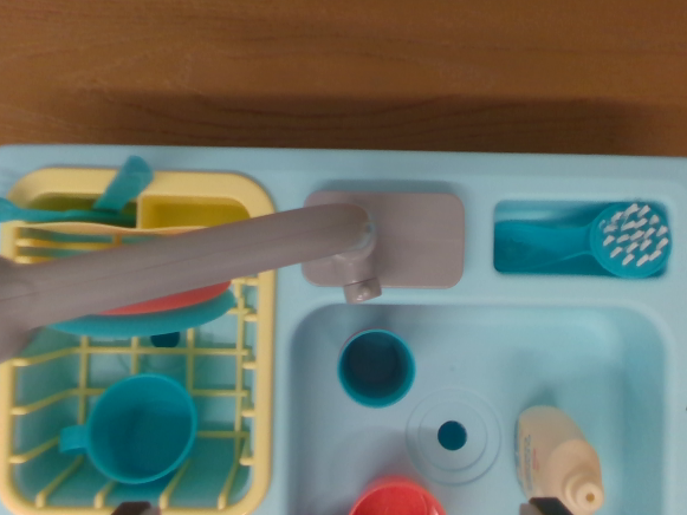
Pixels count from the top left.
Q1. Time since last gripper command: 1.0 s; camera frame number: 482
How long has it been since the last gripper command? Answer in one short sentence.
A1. It has been 1.0 s since the last gripper command.

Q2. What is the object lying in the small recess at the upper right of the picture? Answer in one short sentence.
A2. It is a teal scrub brush with white bristles.

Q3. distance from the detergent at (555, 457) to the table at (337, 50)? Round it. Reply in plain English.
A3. A straight line from the detergent at (555, 457) to the table at (337, 50) would be 0.29 m long.

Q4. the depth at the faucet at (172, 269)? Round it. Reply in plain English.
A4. From the lens, the faucet at (172, 269) is about 0.21 m away.

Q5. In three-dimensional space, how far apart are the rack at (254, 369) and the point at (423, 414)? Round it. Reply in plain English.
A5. The rack at (254, 369) and the point at (423, 414) sit about 0.12 m from each other.

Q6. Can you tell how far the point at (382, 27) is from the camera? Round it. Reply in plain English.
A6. From where the picture was taken, the point at (382, 27) is about 0.49 m away.

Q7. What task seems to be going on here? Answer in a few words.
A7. Clearing up toy dishes

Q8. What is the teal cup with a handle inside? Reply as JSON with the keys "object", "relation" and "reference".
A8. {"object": "teal cup with a handle", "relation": "in", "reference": "yellow dish rack"}

